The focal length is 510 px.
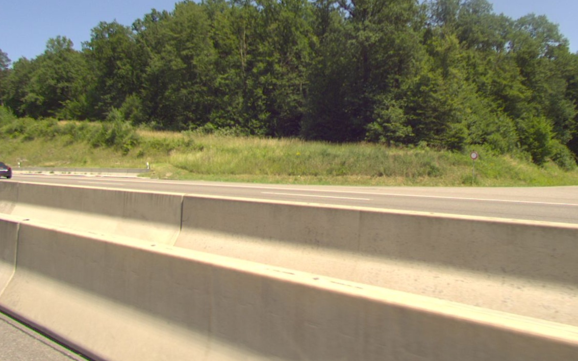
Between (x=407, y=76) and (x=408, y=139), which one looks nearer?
(x=408, y=139)

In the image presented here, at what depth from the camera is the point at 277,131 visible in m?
63.1

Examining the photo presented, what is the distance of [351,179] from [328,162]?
2.57 m

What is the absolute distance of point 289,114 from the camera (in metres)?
64.0

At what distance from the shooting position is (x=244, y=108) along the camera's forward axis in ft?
209

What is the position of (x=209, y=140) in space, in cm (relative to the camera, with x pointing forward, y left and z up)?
(5551, 861, 423)

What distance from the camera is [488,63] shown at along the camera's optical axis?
58.8 metres

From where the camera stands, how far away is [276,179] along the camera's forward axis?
40.1 meters

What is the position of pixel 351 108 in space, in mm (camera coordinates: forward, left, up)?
(51747, -6385, 7145)

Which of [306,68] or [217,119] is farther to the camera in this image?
[217,119]

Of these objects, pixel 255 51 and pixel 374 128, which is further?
pixel 255 51

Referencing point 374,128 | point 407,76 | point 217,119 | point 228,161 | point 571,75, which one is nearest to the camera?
point 228,161

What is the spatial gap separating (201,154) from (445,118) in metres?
23.3

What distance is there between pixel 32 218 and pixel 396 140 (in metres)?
40.4

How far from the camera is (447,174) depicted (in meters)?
40.4

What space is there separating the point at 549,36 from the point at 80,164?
65355 mm

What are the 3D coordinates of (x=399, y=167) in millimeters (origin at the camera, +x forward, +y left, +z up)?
(39418, -8571, 1010)

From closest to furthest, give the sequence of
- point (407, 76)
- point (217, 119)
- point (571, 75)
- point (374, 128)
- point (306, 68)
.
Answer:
point (374, 128) < point (407, 76) < point (306, 68) < point (217, 119) < point (571, 75)

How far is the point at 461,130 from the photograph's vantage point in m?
45.0

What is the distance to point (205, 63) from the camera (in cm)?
7141

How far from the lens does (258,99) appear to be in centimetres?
6327

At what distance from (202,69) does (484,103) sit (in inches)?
1545

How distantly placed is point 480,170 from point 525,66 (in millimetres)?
31962
